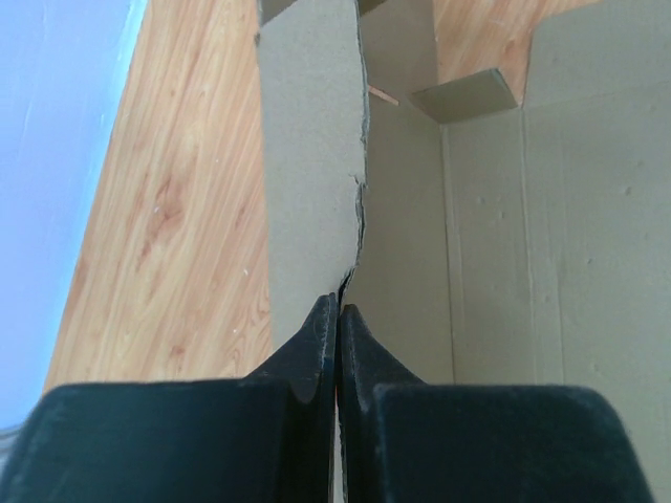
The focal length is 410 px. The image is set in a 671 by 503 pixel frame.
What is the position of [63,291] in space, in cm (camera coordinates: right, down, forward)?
(-41.5, 5.4, 60.4)

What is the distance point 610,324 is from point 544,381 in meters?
0.059

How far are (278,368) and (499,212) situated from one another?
25.5 cm

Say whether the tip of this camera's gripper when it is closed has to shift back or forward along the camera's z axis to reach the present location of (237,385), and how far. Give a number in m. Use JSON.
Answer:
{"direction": "back", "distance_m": 0.115}

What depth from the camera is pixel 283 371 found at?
8.2 centimetres

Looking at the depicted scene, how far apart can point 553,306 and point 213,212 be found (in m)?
0.340

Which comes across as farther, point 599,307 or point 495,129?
point 495,129

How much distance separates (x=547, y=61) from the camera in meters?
0.280

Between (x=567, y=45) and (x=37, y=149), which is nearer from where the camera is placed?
(x=567, y=45)

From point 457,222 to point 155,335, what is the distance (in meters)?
0.387

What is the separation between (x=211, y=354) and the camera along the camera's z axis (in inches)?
17.75

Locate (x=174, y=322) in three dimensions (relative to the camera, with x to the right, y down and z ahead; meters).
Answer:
(-0.197, 0.079, 0.481)

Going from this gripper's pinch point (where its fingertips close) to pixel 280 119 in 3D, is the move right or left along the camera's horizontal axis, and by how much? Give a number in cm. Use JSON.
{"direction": "left", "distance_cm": 2.4}

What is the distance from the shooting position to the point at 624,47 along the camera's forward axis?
10.17 inches

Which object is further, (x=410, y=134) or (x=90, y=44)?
(x=90, y=44)

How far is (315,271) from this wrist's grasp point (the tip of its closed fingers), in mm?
17

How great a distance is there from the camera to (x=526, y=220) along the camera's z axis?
28.8 cm

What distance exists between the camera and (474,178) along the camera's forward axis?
1.003 ft

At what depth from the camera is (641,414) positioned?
0.841ft

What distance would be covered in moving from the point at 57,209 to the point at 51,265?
8.8 centimetres

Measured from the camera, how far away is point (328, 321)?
11.7cm

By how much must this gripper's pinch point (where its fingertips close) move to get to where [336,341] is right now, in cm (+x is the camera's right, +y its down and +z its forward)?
(-0.1, 0.3, -4.5)

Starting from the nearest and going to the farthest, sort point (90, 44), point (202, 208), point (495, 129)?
point (495, 129) → point (202, 208) → point (90, 44)

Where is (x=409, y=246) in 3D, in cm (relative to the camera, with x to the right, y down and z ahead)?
(4.5, -0.6, 27.7)

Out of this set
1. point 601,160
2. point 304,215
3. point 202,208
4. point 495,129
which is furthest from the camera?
point 202,208

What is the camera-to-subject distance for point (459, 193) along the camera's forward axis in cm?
31.1

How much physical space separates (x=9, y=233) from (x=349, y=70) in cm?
57.2
